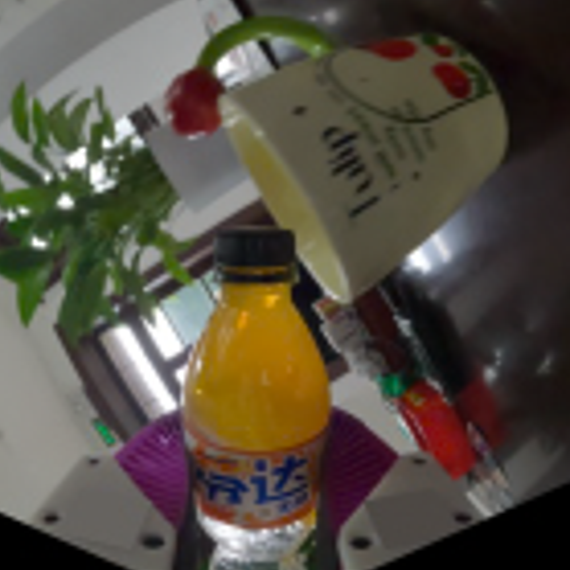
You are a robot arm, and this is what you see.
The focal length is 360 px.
camera to the orange-drink bottle at (256, 412) distance pls
Give it in centimeters. Format: JSON Answer: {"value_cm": 10.4}
camera to the cream mug at (367, 145) distance pls
Give it in centimeters. Format: JSON Answer: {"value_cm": 10.5}
camera to point (207, 215) distance pls
Give it in centimeters. Format: JSON Answer: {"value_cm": 344.3}
camera to point (194, 55) distance pls
Give it in centimeters. Format: JSON Answer: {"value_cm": 111.3}
camera to point (63, 350) distance pls
Give it in centimeters. Format: JSON Answer: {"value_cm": 330.7}
camera to point (342, 170) distance pls
Give it in centimeters. Format: JSON Answer: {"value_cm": 10.4}
depth of point (346, 161)
Give it in centimeters. Format: JSON Answer: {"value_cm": 10.4}
Please verify whether the lens is less than 50 centimetres from point (252, 59). Format: JSON Answer: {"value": true}
